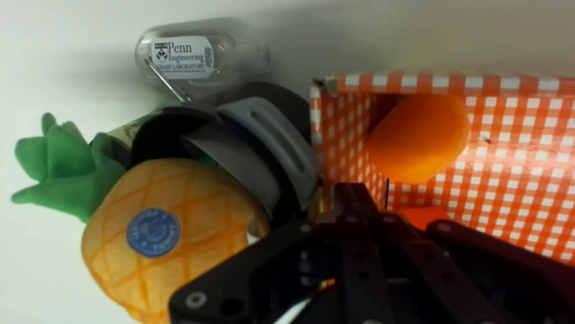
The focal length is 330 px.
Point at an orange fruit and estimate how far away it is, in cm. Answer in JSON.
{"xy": [418, 138], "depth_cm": 18.1}
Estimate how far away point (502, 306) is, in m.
0.103
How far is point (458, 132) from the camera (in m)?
0.175
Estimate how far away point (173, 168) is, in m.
0.151
